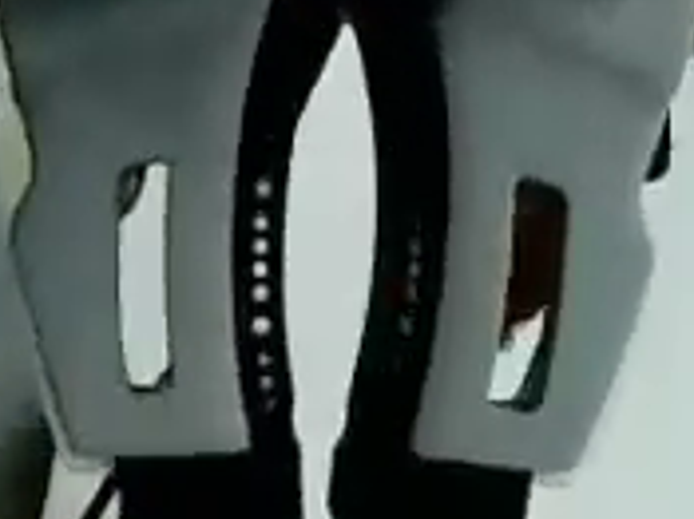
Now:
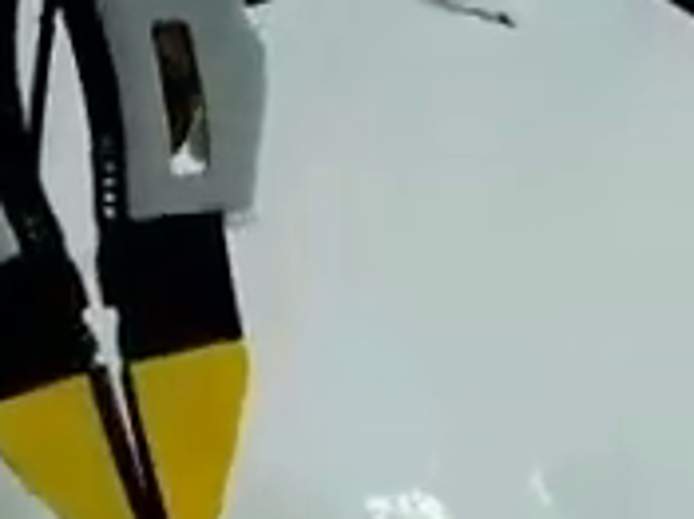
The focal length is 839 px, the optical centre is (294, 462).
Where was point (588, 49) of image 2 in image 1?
out of view
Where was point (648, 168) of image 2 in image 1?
out of view
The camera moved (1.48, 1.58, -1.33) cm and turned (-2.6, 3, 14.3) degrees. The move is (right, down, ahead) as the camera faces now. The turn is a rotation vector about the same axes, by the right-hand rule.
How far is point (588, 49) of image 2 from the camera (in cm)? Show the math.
Match in image 1: out of view, so can't triangulate
Depth by eye ~ 78.5 cm
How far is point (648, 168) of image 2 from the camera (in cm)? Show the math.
Match in image 1: out of view, so can't triangulate
Depth by eye ~ 56.1 cm
